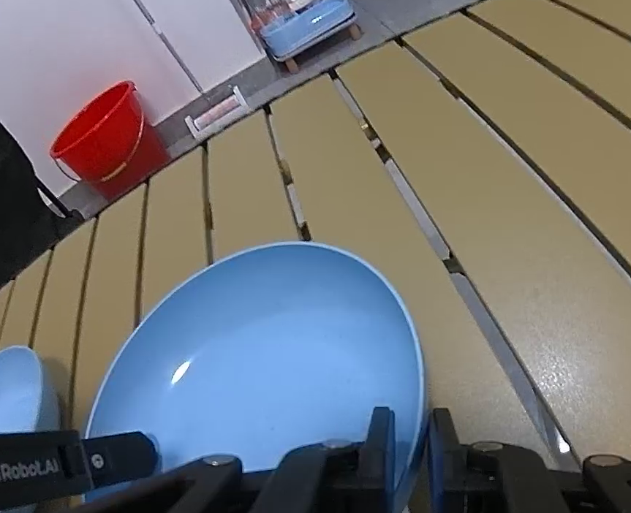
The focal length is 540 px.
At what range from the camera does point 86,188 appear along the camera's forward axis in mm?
1634

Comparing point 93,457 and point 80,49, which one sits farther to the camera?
point 80,49

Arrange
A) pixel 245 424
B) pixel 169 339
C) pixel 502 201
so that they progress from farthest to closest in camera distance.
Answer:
pixel 502 201 > pixel 169 339 > pixel 245 424

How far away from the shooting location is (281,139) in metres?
0.37

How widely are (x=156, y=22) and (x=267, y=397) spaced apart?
5.155 ft

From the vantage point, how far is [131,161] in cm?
147.3

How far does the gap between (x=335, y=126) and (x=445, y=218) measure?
131mm

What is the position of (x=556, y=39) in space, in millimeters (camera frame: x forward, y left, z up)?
(305, -148, 144)

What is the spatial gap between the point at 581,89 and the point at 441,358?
181mm

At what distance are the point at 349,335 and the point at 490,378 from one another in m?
0.05

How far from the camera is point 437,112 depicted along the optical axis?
30.5 centimetres

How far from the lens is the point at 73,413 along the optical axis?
292mm

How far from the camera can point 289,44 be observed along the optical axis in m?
1.59

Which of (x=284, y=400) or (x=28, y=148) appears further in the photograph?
(x=28, y=148)

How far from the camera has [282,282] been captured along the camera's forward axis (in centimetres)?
19.4

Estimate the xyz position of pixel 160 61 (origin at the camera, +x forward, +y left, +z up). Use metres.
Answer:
(1.561, 0.494, 0.600)

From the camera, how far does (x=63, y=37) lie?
1.43 metres

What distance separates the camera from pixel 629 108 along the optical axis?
0.24 m

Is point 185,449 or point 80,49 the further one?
point 80,49

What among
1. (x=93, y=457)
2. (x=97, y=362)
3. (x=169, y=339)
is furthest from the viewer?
(x=97, y=362)

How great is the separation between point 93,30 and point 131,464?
1.61m

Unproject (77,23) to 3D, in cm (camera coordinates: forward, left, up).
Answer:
(141.7, 73.8, 69.5)

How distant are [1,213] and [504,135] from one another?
3.227 feet
